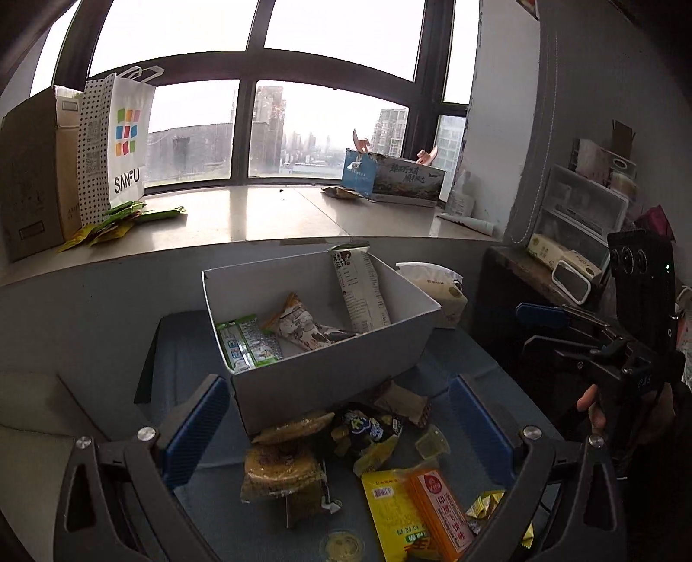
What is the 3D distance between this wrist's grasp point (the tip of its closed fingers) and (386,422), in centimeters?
19.8

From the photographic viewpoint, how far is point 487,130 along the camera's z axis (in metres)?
0.67

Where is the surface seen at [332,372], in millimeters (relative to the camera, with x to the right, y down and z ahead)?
(-10, 82, 293)

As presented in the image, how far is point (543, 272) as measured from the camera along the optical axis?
617mm

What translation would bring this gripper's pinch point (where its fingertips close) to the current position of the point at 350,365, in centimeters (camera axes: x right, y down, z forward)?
(1.1, 4.3, 17.7)

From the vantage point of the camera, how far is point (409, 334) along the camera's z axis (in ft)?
1.14

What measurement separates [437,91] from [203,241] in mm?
1112

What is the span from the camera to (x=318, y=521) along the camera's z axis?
0.673 feet

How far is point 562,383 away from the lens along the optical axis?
3.095ft

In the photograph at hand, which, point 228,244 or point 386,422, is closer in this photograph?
point 386,422

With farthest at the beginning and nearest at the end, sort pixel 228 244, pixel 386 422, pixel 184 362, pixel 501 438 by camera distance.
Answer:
pixel 228 244 → pixel 184 362 → pixel 386 422 → pixel 501 438

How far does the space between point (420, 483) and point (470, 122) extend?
1.05m

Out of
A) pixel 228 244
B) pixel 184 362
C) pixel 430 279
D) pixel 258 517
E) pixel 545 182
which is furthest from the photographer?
pixel 545 182

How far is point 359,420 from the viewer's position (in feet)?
0.87

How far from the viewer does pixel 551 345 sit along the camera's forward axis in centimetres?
12.3

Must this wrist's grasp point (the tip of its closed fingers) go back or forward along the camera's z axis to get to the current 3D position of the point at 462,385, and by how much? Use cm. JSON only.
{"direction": "back", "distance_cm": 3.3}

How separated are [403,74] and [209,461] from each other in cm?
133.5

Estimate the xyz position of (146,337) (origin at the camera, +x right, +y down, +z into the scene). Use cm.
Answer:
(-39.5, 7.6, 42.9)

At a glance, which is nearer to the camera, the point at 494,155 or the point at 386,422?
the point at 386,422

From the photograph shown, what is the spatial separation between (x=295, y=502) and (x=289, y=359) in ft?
0.49

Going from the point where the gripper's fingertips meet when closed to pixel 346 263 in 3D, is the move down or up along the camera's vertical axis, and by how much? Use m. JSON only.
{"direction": "up", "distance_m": 0.096}

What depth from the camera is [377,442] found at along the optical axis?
0.26 metres

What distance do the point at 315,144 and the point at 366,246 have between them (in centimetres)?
68.1

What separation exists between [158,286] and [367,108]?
3.261 ft

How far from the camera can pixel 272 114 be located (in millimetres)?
763

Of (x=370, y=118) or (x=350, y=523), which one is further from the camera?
(x=370, y=118)

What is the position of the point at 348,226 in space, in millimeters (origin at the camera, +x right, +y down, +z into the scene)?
(15, -160, 568)
